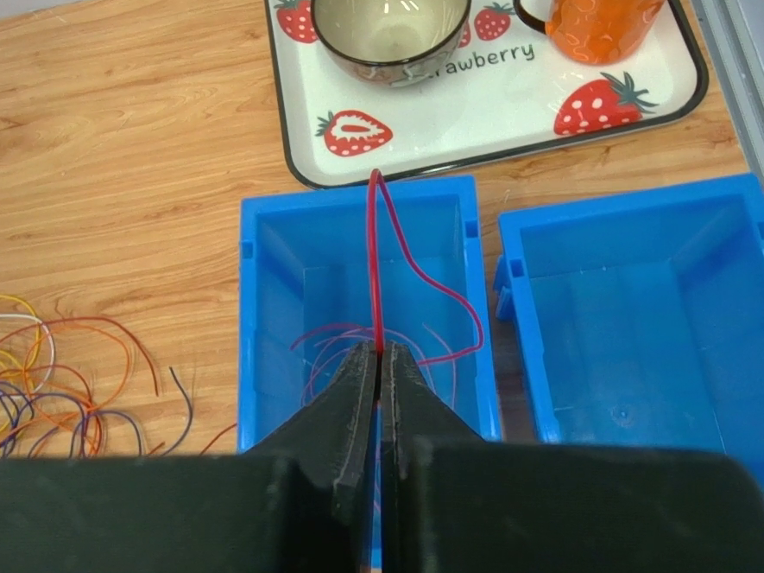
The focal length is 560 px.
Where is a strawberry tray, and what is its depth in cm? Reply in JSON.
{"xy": [442, 126], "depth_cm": 48.0}
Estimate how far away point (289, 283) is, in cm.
41.7
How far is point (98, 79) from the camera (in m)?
0.549
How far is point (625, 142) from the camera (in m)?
0.460
